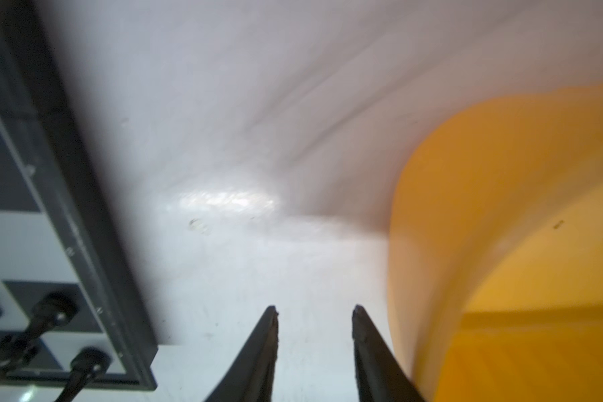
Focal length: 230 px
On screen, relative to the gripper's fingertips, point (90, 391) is lower.
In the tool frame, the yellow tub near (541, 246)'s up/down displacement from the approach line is 0.8 cm up.
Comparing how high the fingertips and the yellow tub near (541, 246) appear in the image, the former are lower.
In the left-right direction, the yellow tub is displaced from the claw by 12.3 cm right.
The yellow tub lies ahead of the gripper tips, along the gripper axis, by 3.2 cm.
